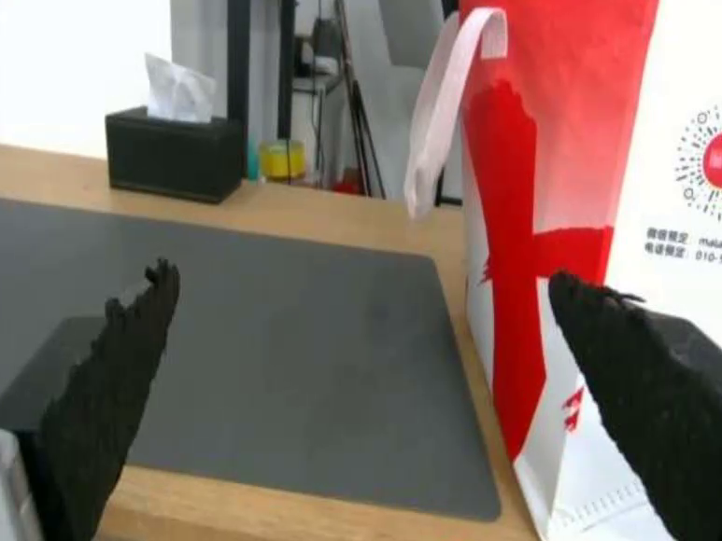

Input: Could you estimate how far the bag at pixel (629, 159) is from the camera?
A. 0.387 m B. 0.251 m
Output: B.
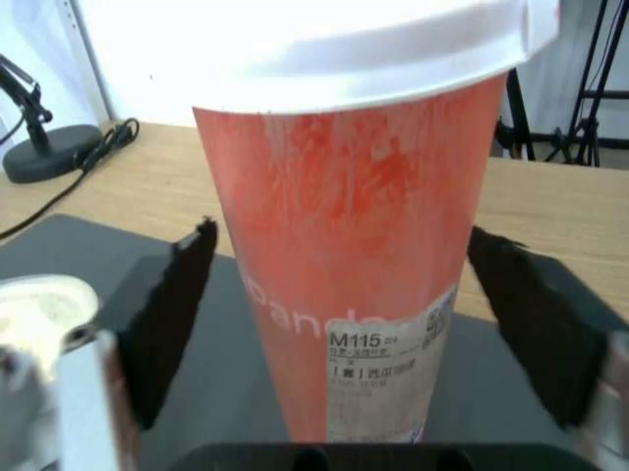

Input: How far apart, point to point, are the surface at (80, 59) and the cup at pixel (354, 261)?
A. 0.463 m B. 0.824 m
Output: B.
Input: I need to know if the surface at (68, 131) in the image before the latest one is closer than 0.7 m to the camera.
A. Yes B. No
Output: B.
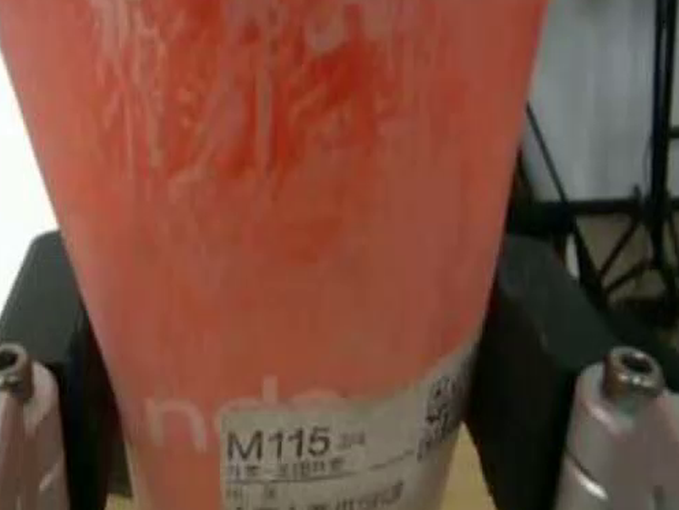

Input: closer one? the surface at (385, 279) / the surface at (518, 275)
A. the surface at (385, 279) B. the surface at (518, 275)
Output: A.
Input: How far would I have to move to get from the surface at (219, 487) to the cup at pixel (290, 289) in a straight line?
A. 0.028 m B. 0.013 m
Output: A.
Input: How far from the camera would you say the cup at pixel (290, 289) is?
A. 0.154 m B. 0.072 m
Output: B.
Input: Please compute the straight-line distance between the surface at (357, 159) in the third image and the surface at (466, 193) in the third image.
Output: 0.016 m.
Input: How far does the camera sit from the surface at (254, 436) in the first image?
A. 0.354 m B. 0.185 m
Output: A.
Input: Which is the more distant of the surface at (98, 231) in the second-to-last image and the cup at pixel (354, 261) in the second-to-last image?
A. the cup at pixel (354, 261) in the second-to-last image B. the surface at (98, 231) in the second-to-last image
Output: B.
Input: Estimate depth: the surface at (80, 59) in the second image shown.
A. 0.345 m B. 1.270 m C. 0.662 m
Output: C.
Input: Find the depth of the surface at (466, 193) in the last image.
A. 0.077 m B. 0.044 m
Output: A.
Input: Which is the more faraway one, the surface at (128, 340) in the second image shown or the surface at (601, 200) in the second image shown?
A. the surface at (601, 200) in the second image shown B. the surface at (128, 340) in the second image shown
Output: A.
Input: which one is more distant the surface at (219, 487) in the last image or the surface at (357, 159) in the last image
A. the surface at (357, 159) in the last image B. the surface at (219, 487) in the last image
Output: B.
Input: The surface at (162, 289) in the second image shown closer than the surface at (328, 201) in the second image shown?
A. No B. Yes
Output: A.
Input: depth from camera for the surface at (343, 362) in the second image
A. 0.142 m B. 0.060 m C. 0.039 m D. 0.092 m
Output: D.
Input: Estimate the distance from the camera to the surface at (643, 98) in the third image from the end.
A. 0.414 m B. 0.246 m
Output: B.
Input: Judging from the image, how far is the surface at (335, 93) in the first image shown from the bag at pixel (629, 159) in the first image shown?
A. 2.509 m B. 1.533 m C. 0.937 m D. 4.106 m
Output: A.
